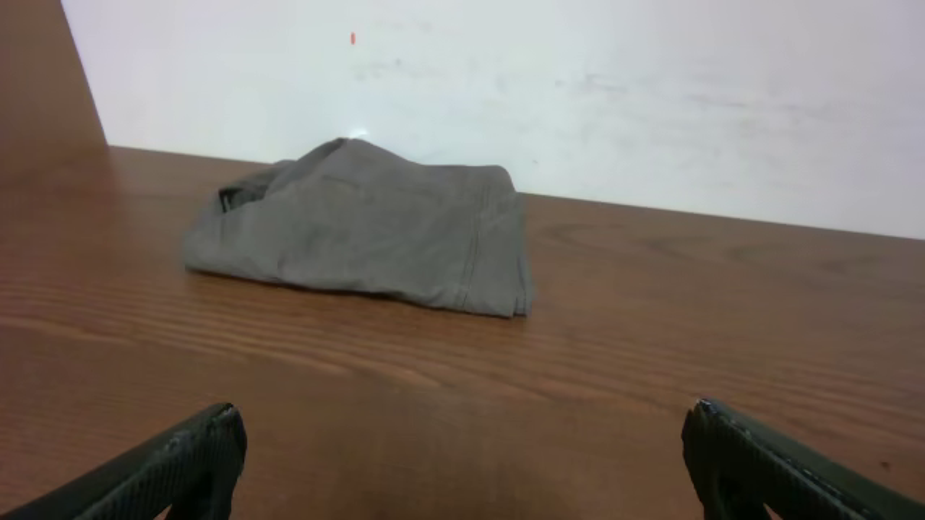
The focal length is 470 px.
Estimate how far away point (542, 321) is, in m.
0.387
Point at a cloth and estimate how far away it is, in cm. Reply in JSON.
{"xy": [362, 221], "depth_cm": 45.0}
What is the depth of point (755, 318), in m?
0.415
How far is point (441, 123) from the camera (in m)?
0.565
